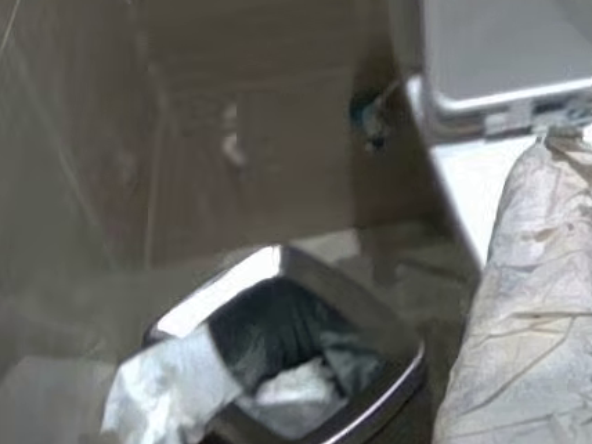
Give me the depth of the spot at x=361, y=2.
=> 108.5 cm
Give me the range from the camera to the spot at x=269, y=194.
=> 126.6 cm
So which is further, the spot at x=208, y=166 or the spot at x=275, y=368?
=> the spot at x=208, y=166
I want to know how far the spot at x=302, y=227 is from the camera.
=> 130.9 cm
